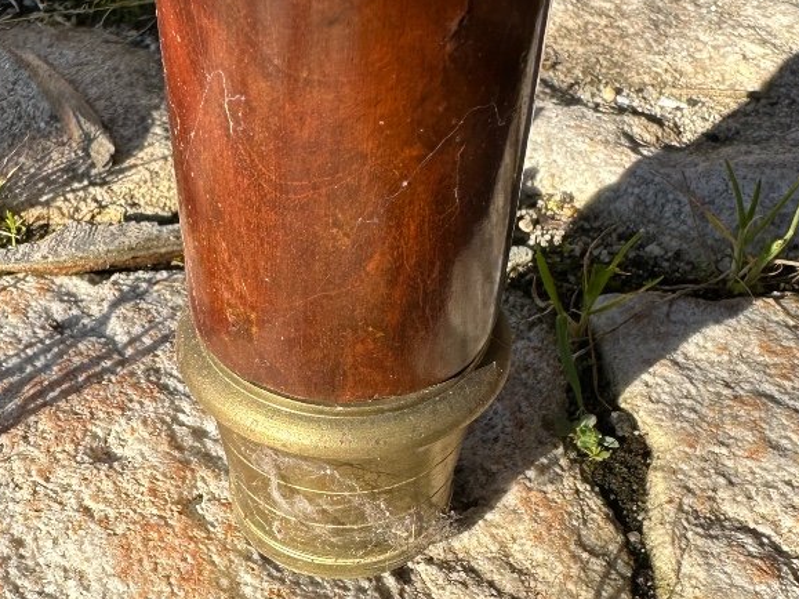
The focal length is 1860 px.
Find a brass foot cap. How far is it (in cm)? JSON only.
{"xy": [340, 461], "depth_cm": 26.5}
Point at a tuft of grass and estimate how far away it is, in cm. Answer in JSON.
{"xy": [580, 333], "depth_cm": 33.1}
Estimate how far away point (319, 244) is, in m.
0.23
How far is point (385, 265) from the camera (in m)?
0.24
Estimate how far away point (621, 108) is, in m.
0.38
